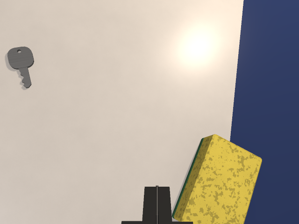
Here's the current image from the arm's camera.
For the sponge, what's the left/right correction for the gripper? 62 mm to the right.
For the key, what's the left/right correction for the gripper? 144 mm to the left.
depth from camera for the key 258 mm.
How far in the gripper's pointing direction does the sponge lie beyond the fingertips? 59 mm.
